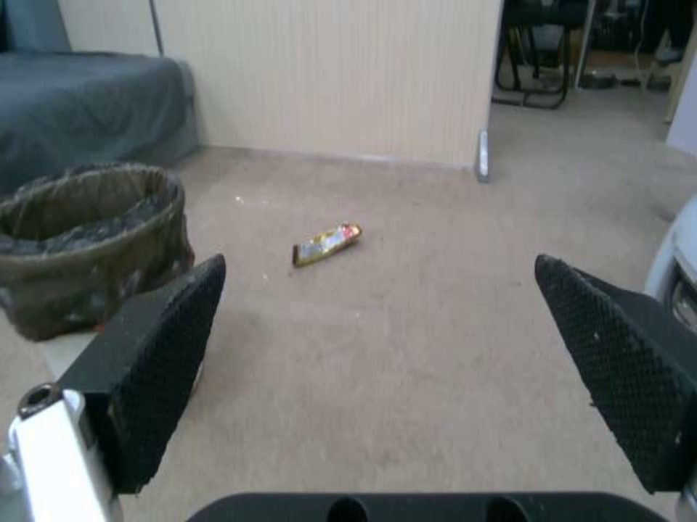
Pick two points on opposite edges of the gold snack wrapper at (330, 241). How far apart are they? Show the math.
Actual span ~ 20.7 cm
Endpoints: (292, 259), (360, 228)
Apparent span = sqrt((360 - 292)**2 + (259 - 228)**2) = 75 px
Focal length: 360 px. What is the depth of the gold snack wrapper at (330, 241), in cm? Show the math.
Depth = focal length * actual span / apparent span = 360 * 20.7 / 75 = 99.4 cm
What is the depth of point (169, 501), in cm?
47.0
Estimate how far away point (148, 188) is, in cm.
59.9
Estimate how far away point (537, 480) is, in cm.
48.6
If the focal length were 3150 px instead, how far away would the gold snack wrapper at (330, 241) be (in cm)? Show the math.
Depth = focal length * actual span / apparent span = 3150 * 20.7 / 75 = 869.4 cm
